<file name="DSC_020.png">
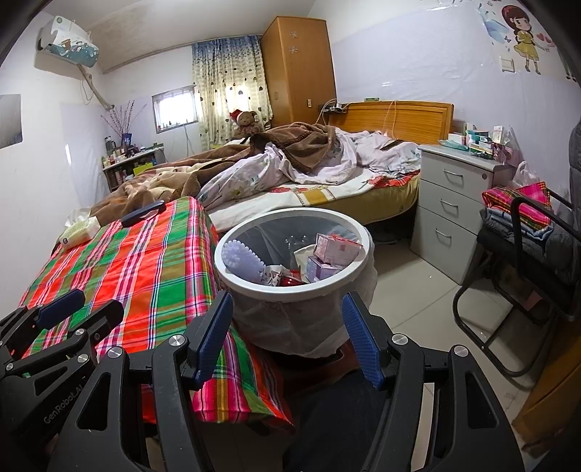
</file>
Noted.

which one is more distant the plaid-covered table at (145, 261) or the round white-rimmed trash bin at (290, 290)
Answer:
the plaid-covered table
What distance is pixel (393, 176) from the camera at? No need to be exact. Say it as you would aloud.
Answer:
ninety-eight centimetres
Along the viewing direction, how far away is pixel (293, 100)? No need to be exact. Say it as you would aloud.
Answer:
one hundred ninety-four centimetres
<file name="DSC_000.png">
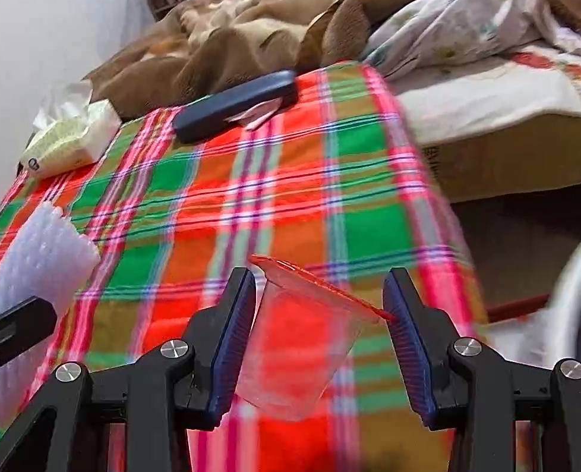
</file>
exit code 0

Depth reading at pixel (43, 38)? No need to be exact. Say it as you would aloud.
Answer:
one hundred seventeen centimetres
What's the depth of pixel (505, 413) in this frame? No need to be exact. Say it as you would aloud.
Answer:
six centimetres
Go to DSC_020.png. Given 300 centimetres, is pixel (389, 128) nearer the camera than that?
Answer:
yes
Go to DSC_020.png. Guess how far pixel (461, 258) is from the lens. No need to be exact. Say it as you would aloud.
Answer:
seventy-eight centimetres
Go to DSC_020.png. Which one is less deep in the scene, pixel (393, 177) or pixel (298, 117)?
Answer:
pixel (393, 177)
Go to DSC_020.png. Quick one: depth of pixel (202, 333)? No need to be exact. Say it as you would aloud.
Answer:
eight centimetres
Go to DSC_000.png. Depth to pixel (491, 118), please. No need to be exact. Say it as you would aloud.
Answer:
forty-eight centimetres
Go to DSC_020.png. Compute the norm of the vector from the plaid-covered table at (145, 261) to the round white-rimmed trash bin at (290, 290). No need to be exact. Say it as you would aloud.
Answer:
twenty-eight centimetres
